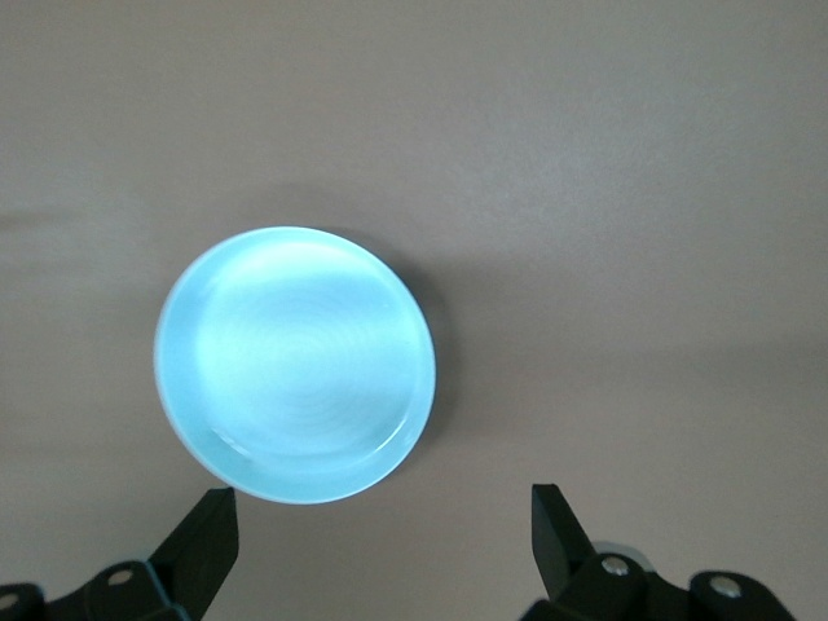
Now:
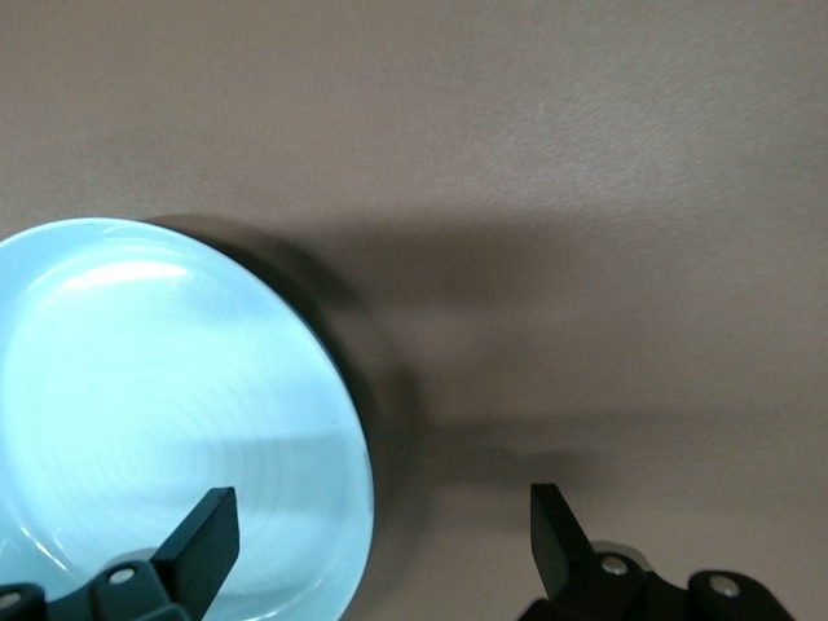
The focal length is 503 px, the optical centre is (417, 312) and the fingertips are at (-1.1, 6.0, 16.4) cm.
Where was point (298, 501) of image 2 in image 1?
[382, 397]
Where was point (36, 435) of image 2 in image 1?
[220, 355]
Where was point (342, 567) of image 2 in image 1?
[404, 430]
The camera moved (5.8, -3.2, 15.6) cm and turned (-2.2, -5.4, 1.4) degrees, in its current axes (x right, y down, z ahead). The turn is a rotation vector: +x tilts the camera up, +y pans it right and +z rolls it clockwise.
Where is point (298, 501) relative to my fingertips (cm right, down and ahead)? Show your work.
In image 1: (382, 397)
Lens distortion: small
With the camera's turn undone = (382, 397) rotated by (2.2, 5.4, -1.4) degrees = (431, 377)
Shift in x = 431 - 298 = 133 px
Pixels from centre = 431 - 417 = 14 px
Depth = (focal length · move right - pixels from centre · move ahead) / shift = (503 · 5.8 - 14 · 15.6) / 133 = (2917.4 - 218.4) / 133 = 2699 / 133 = 20.3 cm
Right of the camera = (x - centre x) · depth / focal length = (298 - 417) · 20.3 / 503 = -4.8 cm
Down from the camera = (y - centre y) · depth / focal length = (501 - 312) · 20.3 / 503 = 7.6 cm
From the fingertips = (right, down, depth) - fingertips = (-4.8, 7.6, 20.3) - (-1.1, 6.0, 16.4) = (-3.7, 1.6, 3.9) cm
Would the fingertips close on that exact spot? no
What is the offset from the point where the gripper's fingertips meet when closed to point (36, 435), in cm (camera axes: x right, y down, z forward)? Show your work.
In image 1: (220, 355)
Lens distortion: small
With the camera's turn undone = (220, 355) rotated by (2.2, 5.4, -1.4) degrees = (274, 339)
Shift in x = 274 - 36 = 238 px
Pixels from centre = 274 - 417 = -143 px
Depth = (focal length · move right - pixels from centre · move ahead) / shift = (503 · 5.8 - (-143) · 15.6) / 238 = (2917.4 - (-2230.8)) / 238 = 5148.2 / 238 = 21.6 cm
Right of the camera ≈ -16.6 cm
Down from the camera ≈ 5.4 cm
From the fingertips = (right, down, depth) - fingertips = (-16.6, 5.4, 21.6) - (-1.1, 6.0, 16.4) = (-15.5, -0.6, 5.2) cm
Would the fingertips close on that exact spot? no
